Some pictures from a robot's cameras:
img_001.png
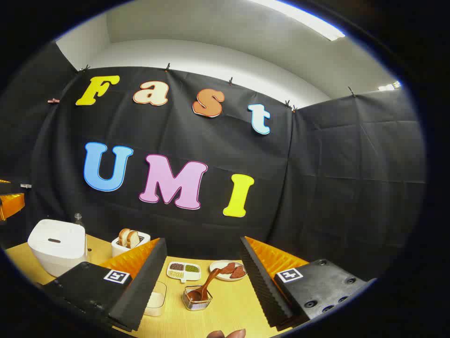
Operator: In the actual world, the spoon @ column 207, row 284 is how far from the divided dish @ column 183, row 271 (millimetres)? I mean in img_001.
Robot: Roughly 248 millimeters.
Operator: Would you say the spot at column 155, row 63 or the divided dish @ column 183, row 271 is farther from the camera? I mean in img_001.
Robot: The more distant is the spot at column 155, row 63.
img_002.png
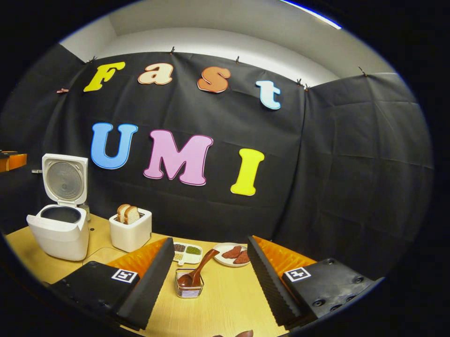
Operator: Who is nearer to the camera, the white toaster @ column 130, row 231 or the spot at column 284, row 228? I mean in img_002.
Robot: It's the white toaster @ column 130, row 231.
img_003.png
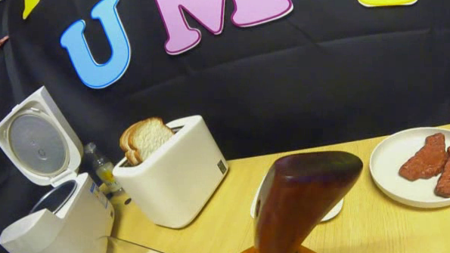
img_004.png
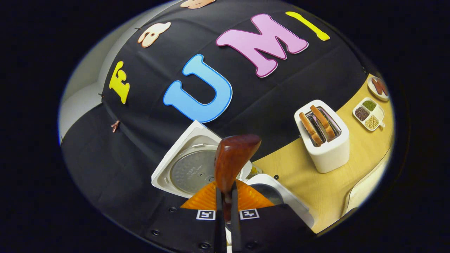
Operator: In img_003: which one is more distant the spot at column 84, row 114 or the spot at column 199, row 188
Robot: That's the spot at column 84, row 114.
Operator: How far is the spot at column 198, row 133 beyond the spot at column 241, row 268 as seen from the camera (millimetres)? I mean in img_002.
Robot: Depth difference is 328 millimeters.
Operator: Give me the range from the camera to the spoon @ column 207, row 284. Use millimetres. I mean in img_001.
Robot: About 352 millimeters from the camera.
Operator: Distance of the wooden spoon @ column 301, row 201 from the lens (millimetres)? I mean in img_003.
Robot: Close to 74 millimeters.
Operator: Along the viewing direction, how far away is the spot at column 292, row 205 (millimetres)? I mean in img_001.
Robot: I'd say 967 millimeters.
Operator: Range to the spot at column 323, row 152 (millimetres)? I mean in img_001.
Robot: Its depth is about 883 millimeters.
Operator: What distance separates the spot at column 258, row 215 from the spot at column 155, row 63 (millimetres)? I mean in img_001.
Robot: Roughly 1589 millimeters.
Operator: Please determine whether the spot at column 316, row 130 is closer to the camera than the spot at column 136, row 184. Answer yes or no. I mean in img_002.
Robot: no
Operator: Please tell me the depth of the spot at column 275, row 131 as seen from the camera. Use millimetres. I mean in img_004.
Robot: It's about 560 millimeters away.
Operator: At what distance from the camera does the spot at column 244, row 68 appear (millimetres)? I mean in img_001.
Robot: Around 1294 millimeters.
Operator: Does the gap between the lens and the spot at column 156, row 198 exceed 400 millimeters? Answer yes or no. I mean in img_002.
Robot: yes
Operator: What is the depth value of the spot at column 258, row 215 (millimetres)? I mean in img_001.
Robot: Somewhere near 972 millimeters.
